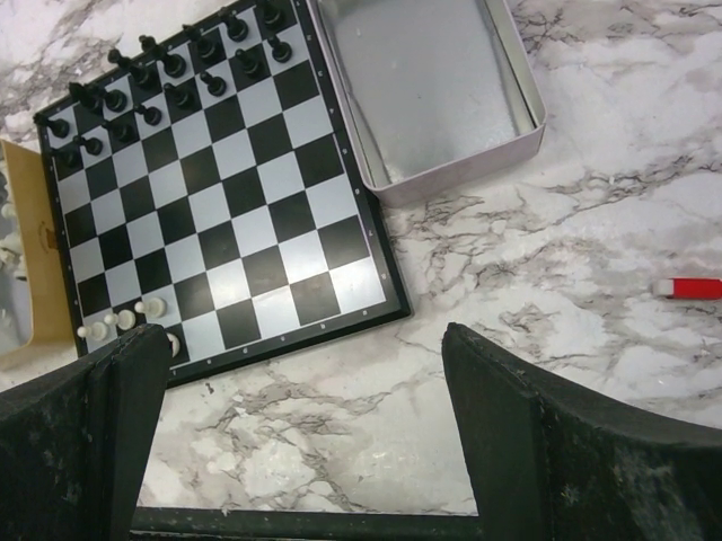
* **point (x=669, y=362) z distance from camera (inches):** 11.9
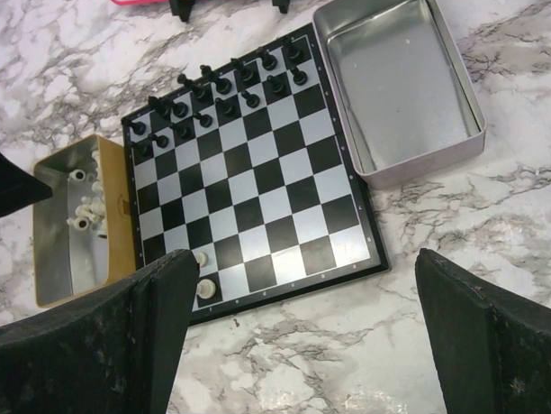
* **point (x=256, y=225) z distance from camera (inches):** 16.0
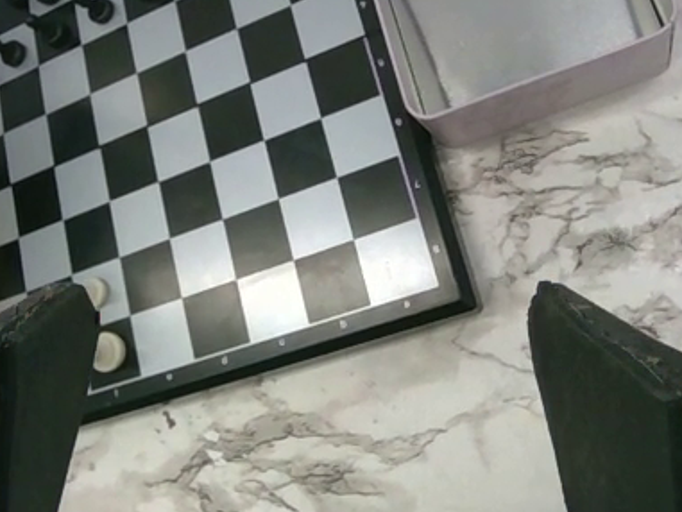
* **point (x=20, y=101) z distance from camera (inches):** 17.5
